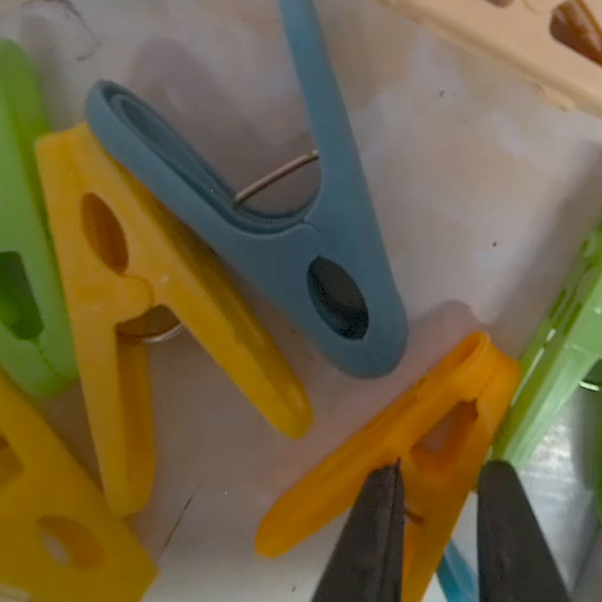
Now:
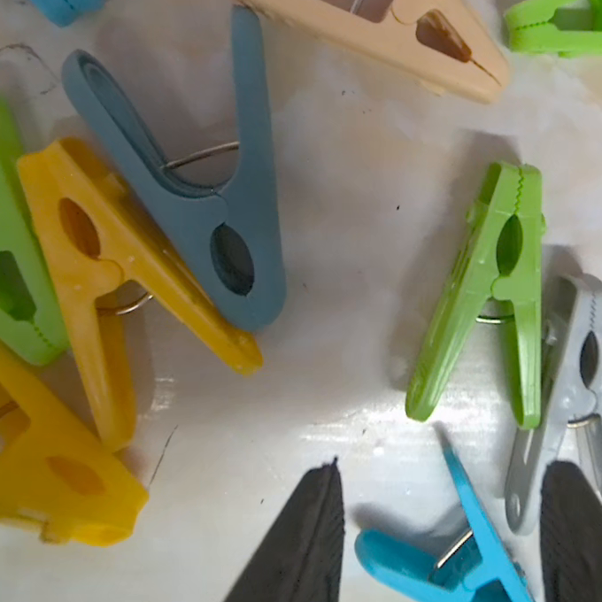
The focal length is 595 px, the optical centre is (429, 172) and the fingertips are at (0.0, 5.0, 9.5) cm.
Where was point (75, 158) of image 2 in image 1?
[107, 144]
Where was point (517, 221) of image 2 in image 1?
out of view
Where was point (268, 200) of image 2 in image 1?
[342, 221]
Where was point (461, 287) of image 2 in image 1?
[566, 339]
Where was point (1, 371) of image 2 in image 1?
out of view
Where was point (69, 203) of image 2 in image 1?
[95, 200]
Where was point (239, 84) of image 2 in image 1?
[303, 77]
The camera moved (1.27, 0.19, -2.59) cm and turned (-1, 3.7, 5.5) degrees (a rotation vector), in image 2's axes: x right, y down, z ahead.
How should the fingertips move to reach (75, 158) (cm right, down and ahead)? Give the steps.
Same point in image 1: (107, 144)
Lens distortion: small
Corrected for the turn = (107, 144) rotated by (1, -3.7, -5.5) degrees = (54, 166)
Shift in x = 54 − 75 = -21 px
Pixels from centre = 54 − 429 = -375 px
Depth = (focal length × move right − pixels from centre × move ahead) ÷ shift = (595 × 1.27 − (-375) × (-2.59)) ÷ (-21) = (755.65 − 971.25) ÷ (-21) = -215.6 ÷ (-21) = 10.3 cm
Right of the camera = (x − centre x) × depth ÷ focal length = (75 − 429) × 10.3 ÷ 595 = -6.1 cm
Down from the camera = (y − centre y) × depth ÷ focal length = (158 − 172) × 10.3 ÷ 595 = -0.2 cm
Offset = (right, down, depth) − fingertips = (-6.1, -0.2, 10.3) − (0.0, 5.0, 9.5) = (-6.1, -5.2, 0.8) cm
Would the fingertips close on that exact spot? no
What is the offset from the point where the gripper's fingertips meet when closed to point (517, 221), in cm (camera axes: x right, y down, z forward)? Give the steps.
Same point in image 1: out of view, so can't triangulate
Estimated depth ≈ 12.5 cm
Right of the camera = (x − centre x) × depth ÷ focal length = (517 − 429) × 12.5 ÷ 595 = 1.8 cm
Down from the camera = (y − centre y) × depth ÷ focal length = (221 − 172) × 12.5 ÷ 595 = 1.0 cm
Offset = (right, down, depth) − fingertips = (1.8, 1.0, 12.5) − (0.0, 5.0, 9.5) = (1.8, -4.0, 3.0) cm
Would the fingertips close on that exact spot? no
